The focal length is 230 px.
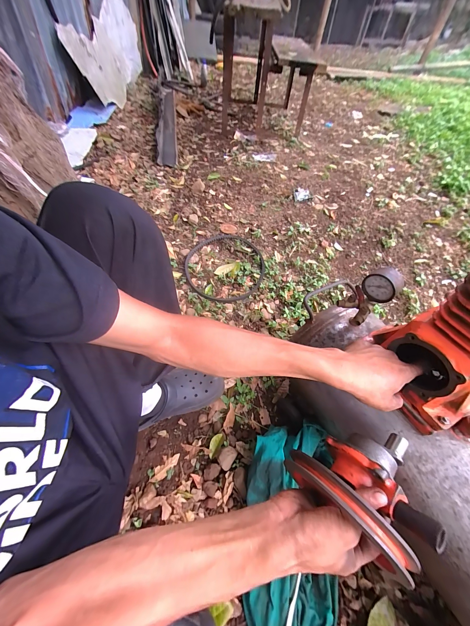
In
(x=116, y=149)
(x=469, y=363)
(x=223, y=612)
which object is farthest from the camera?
(x=116, y=149)

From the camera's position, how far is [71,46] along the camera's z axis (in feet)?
4.467

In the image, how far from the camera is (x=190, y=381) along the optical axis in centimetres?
56.7

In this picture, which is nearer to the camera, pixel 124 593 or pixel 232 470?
pixel 124 593

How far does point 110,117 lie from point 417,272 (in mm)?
2117

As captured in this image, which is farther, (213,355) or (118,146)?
(118,146)

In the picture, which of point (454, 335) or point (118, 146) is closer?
point (454, 335)

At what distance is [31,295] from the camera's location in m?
0.201

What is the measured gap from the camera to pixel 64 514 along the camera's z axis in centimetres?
28.1

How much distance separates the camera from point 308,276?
2.995ft

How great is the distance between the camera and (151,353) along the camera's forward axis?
1.006 feet

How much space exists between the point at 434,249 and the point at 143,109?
86.68 inches

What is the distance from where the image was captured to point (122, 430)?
36.8 cm

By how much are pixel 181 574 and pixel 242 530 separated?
6.5cm

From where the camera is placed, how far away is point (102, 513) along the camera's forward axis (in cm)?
31.5

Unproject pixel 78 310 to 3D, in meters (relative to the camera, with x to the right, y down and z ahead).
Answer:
(-0.154, -0.002, 0.226)

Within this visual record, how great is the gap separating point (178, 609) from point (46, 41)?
220.9cm

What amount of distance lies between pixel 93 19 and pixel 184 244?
72.64 inches

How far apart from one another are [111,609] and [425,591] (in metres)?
0.565

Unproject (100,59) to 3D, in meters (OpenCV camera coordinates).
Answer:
(-0.919, -1.725, 1.567)

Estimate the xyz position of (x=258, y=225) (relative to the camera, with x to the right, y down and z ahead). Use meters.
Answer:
(0.113, -0.420, 1.103)

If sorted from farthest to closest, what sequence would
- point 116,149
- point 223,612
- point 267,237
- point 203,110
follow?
1. point 203,110
2. point 116,149
3. point 267,237
4. point 223,612

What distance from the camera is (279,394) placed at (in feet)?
2.113
